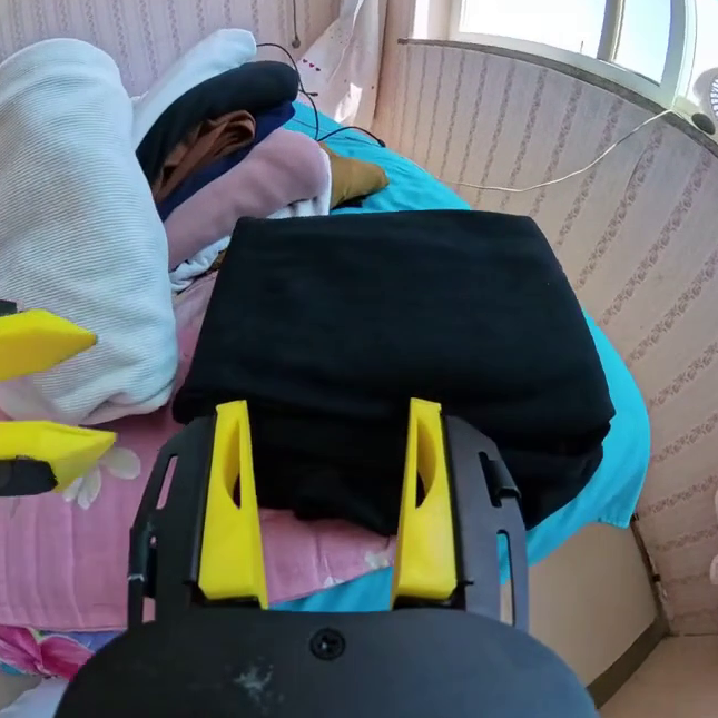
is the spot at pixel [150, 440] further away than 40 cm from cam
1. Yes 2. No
2
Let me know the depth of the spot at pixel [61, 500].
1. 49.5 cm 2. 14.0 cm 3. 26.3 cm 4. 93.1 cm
2
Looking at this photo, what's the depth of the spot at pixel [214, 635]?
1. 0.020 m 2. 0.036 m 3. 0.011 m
2
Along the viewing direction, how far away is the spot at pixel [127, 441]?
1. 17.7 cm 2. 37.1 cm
1
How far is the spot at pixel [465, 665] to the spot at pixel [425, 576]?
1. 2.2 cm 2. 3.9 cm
1
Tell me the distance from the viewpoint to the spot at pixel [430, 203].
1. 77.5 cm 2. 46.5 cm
2
